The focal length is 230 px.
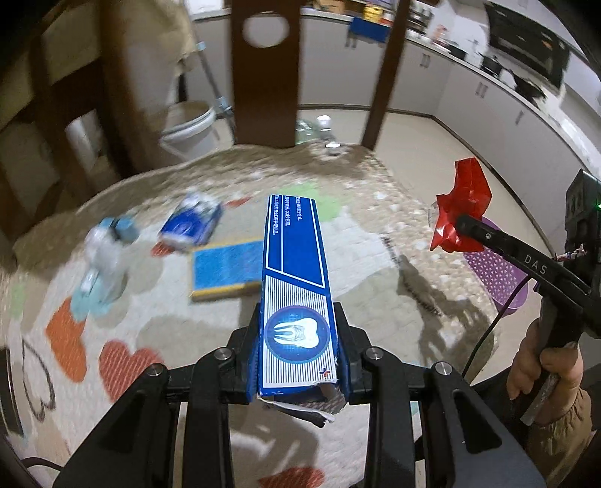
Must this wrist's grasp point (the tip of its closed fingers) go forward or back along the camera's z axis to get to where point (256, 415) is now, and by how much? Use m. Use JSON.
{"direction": "forward", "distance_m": 0.027}

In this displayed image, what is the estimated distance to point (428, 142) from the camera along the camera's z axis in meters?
1.429

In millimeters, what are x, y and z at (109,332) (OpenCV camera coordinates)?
(-206, 89, 175)

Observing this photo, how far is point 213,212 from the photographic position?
25.7cm

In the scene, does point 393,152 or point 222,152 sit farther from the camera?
point 393,152

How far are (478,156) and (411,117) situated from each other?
724mm

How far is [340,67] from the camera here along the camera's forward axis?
3.969 feet

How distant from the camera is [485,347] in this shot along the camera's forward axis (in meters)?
0.195

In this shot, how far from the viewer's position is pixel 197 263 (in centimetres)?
22.0

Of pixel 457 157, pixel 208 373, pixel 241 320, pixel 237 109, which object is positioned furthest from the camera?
pixel 457 157

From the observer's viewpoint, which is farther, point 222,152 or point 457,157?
point 457,157

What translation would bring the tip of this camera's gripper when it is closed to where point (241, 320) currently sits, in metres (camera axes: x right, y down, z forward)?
(-0.055, 0.032, 0.078)

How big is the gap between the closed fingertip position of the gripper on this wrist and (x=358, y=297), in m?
0.119

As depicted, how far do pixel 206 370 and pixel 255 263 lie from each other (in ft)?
0.521

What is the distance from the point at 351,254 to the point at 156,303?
8.78 inches

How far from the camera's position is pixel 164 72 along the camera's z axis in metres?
0.196

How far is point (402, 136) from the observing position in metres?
1.403

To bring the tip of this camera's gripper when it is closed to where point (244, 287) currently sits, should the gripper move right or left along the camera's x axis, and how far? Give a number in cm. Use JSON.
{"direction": "left", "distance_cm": 5.1}

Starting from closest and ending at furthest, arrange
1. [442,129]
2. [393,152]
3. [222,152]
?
1. [222,152]
2. [393,152]
3. [442,129]

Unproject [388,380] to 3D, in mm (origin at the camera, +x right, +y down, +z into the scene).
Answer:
(28, 41, 61)

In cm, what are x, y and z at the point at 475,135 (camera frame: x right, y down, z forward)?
(158.0, -102.3, 142.6)

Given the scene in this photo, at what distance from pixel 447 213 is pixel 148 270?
31.9cm

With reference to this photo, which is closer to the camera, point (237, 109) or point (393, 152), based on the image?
point (237, 109)

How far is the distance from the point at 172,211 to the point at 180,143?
54.1 centimetres

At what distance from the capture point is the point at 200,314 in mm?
206

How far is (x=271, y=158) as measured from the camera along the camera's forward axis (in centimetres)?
32.3

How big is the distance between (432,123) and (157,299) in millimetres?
2469
